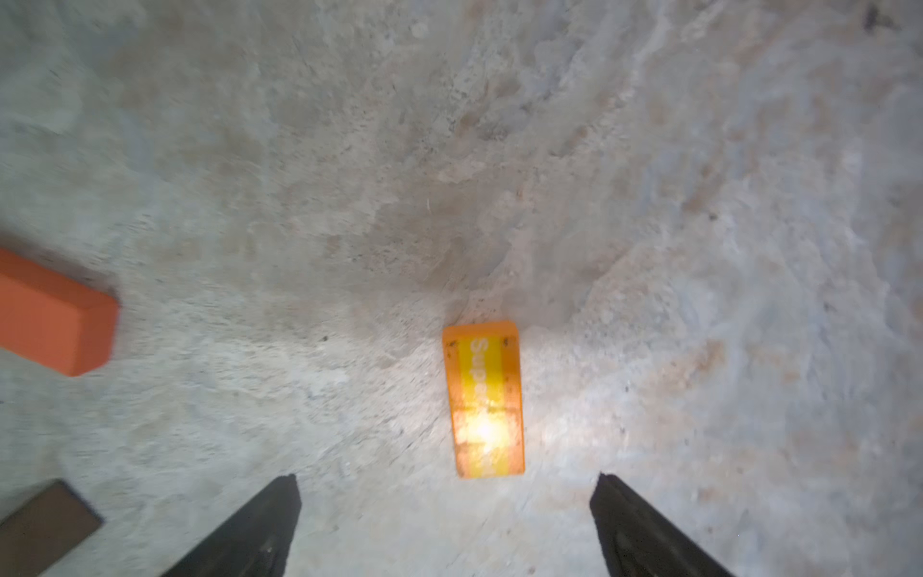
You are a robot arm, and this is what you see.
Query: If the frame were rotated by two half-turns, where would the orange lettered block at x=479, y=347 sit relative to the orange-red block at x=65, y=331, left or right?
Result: right
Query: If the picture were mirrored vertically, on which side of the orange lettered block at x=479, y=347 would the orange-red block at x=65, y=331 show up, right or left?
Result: left
